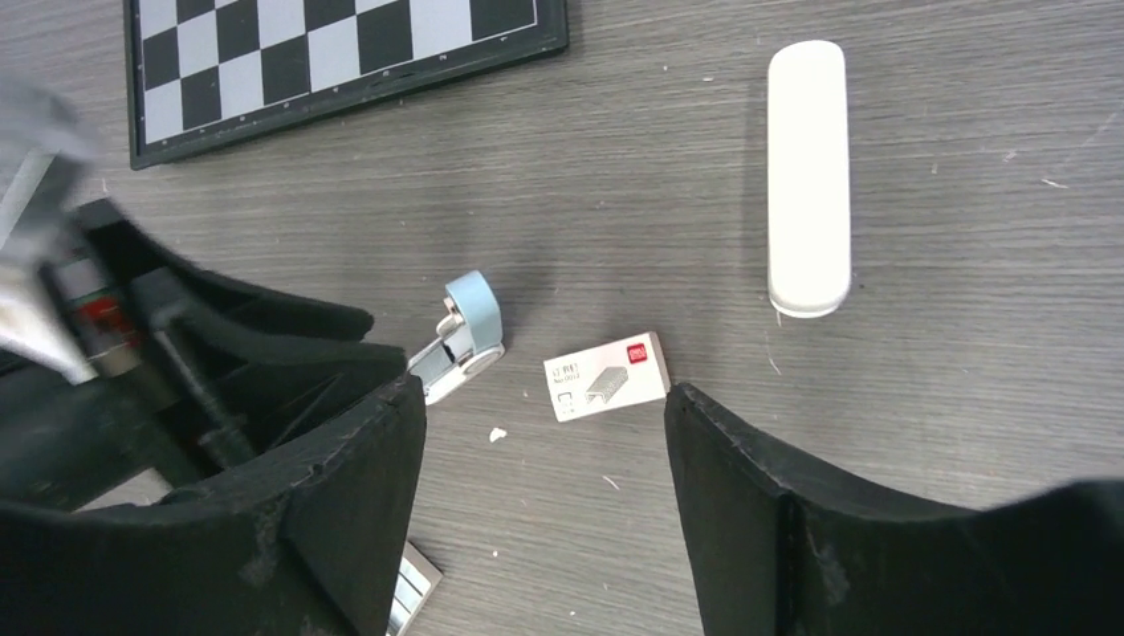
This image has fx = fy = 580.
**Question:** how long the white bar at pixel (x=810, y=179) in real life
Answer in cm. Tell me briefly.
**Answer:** 10.5 cm, roughly.

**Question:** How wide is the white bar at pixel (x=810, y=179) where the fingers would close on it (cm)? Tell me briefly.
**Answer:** Probably around 2.8 cm.

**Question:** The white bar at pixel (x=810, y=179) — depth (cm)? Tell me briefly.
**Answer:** It's 20.7 cm away.

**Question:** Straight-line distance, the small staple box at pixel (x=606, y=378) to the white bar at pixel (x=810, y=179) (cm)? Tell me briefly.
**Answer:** Straight line: 11.8 cm.

